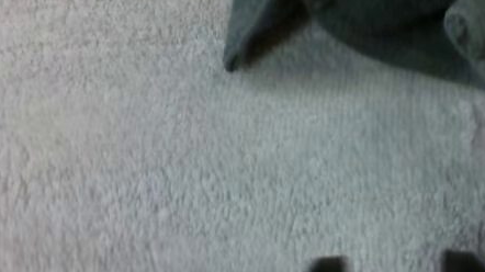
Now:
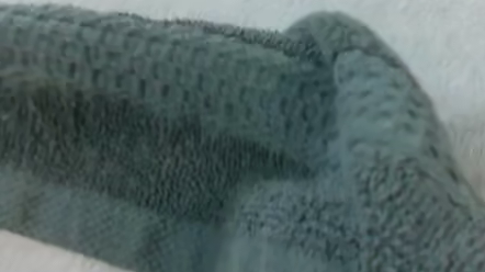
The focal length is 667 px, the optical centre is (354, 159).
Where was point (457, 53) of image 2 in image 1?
out of view
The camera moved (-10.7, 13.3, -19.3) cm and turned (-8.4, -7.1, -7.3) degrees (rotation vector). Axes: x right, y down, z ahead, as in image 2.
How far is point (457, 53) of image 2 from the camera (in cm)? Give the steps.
Match in image 1: out of view, so can't triangulate
Estimated depth ~ 39.5 cm
